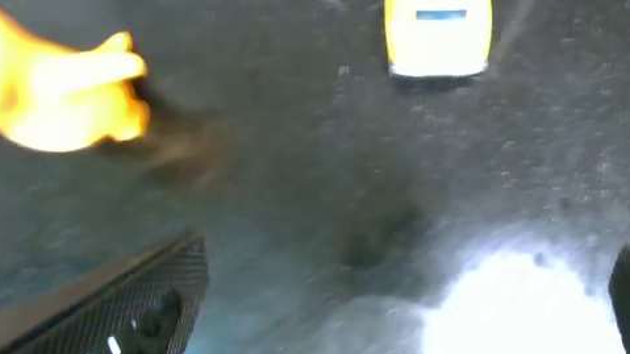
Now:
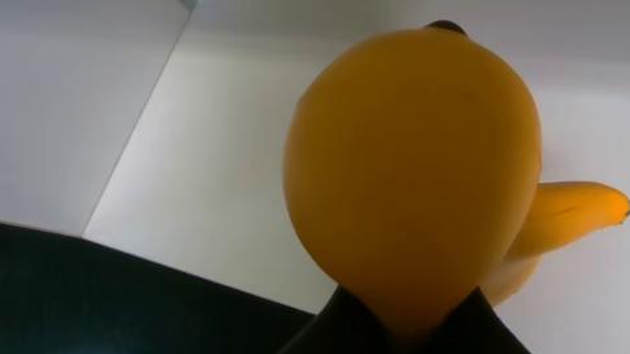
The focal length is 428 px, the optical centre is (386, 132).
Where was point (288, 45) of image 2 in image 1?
out of view
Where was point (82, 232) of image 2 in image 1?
out of view
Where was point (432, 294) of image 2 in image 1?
on the gripper
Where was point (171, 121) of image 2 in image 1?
out of view
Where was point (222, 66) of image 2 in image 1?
out of view
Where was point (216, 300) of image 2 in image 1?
out of view
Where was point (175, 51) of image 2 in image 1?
out of view
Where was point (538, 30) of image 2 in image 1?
out of view
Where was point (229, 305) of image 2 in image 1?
out of view
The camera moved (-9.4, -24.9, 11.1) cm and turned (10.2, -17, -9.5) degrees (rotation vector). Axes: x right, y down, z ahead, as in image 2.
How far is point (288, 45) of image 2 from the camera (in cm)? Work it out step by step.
Match in image 1: out of view, so can't triangulate
Depth ≈ 27.0 cm
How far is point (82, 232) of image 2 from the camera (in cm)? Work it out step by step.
Match in image 1: out of view, so can't triangulate
Depth ≈ 25.5 cm
